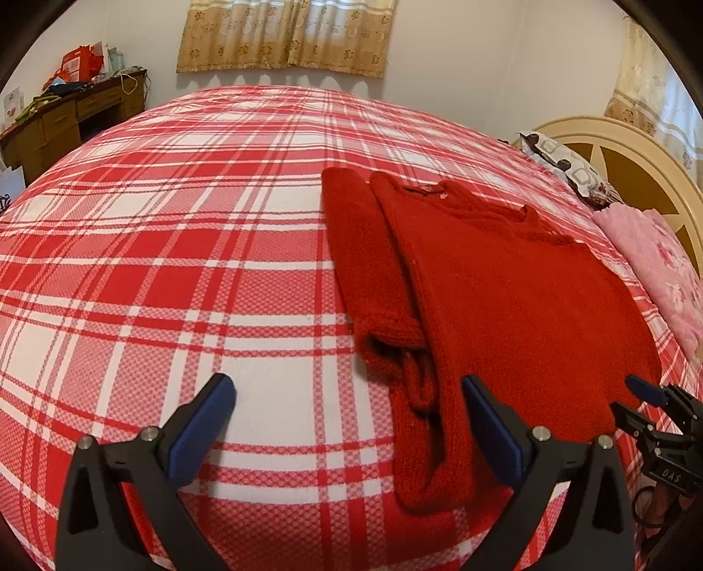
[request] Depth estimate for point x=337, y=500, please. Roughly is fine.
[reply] 8 centimeters
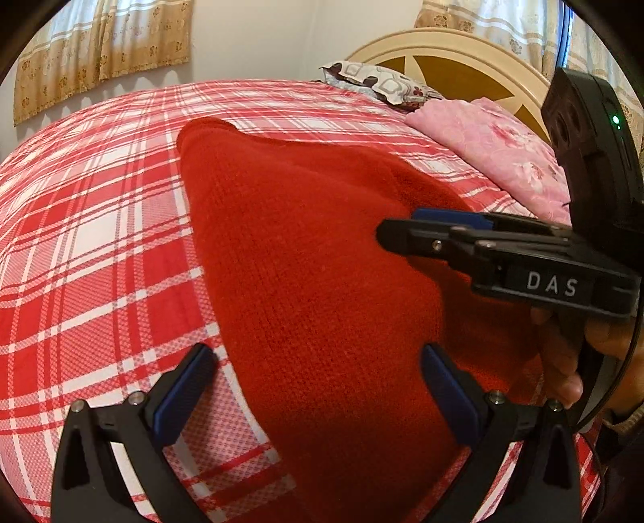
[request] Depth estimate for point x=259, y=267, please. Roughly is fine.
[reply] 10 centimeters
